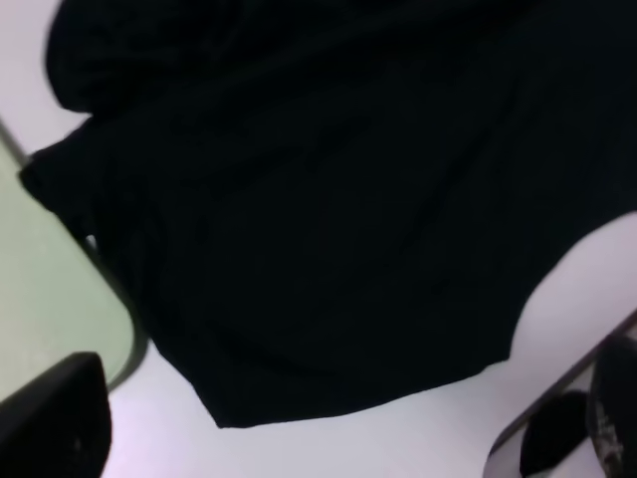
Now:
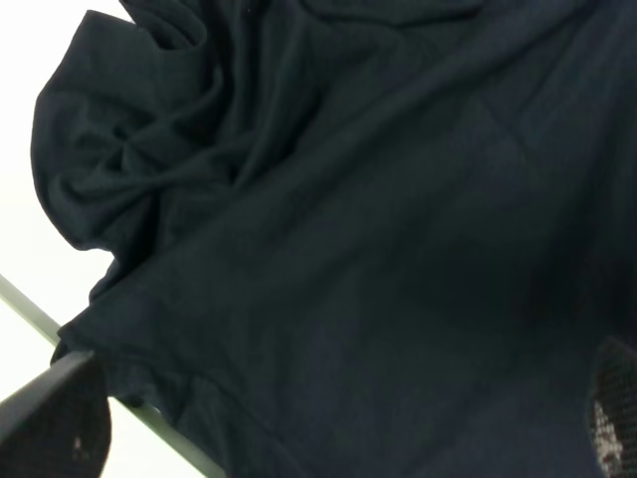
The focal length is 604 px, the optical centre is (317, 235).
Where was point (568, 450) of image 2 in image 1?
[416, 338]
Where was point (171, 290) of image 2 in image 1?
[127, 142]
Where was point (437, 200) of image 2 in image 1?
[354, 124]
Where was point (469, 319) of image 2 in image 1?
[359, 220]
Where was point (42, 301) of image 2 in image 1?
[23, 138]
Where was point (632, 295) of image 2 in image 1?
[492, 228]
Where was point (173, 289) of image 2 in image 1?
[129, 142]
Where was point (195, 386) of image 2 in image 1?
[128, 226]
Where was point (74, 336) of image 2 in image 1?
[41, 158]
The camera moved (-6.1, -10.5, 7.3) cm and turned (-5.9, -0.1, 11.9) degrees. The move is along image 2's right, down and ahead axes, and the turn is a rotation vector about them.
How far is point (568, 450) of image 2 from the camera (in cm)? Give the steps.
Match in image 1: (416, 338)
Lens distortion: small
Corrected for the turn = (416, 338) rotated by (5.9, 0.1, -11.9) degrees = (429, 253)
Shift in y = 253 - 450 = -197 px
Pixels from centre = 253 - 235 = 18 px
Depth = (focal length · move down - pixels from centre · move ahead) / shift = (604 · (-10.5) - 18 · 7.3) / (-197) = (-6342 - 131.4) / (-197) = -6473.4 / (-197) = 32.9 cm
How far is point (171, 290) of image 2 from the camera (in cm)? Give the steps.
Match in image 1: (127, 142)
Lens distortion: small
Corrected for the turn = (127, 142) rotated by (5.9, 0.1, -11.9) degrees = (103, 120)
Shift in y = 120 - 290 = -170 px
Pixels from centre = 120 - 235 = -115 px
Depth = (focal length · move down - pixels from centre · move ahead) / shift = (604 · (-10.5) - (-115) · 7.3) / (-170) = (-6342 - (-839.5)) / (-170) = -5502.5 / (-170) = 32.4 cm
